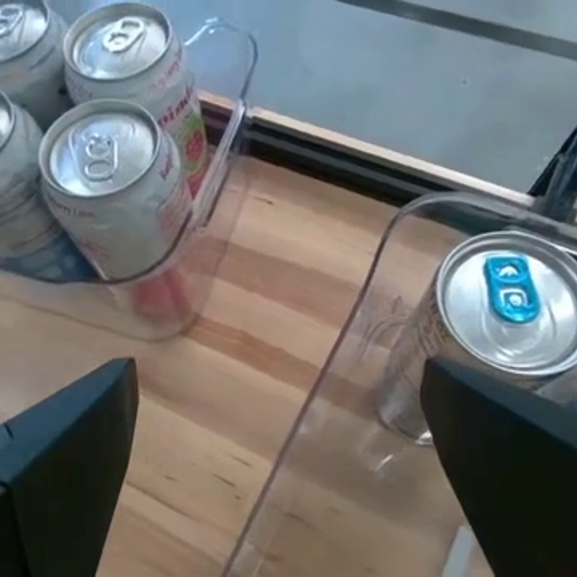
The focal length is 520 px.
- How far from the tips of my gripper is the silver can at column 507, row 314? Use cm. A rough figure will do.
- 10 cm.
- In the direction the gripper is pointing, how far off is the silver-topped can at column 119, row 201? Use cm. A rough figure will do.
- 12 cm.
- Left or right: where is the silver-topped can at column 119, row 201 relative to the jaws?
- Left.
